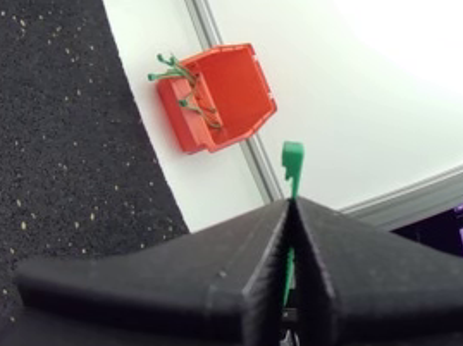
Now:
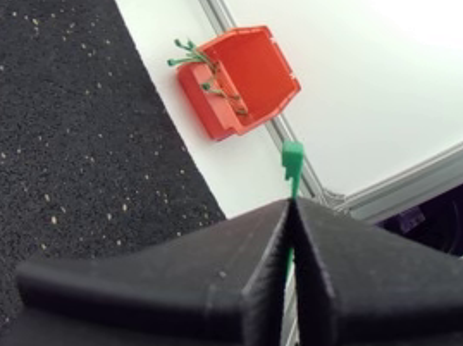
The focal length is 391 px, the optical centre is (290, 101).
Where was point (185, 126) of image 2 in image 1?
[158, 138]
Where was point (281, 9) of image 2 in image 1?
[268, 27]
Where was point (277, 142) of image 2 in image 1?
[250, 160]
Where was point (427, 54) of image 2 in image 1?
[406, 88]
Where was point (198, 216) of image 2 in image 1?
[163, 228]
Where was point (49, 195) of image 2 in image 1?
[20, 200]
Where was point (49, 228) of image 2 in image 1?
[18, 233]
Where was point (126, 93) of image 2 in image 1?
[104, 102]
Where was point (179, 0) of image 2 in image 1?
[168, 7]
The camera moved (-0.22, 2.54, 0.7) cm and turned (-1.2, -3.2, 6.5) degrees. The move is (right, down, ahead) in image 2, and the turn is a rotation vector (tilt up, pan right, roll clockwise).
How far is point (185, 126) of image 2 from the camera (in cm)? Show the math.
Match in image 1: (158, 138)
Lens distortion: too large to triangulate
Depth ≈ 56.1 cm
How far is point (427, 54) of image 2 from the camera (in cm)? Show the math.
Match in image 1: (406, 88)
Lens distortion: too large to triangulate
Depth ≈ 80.7 cm
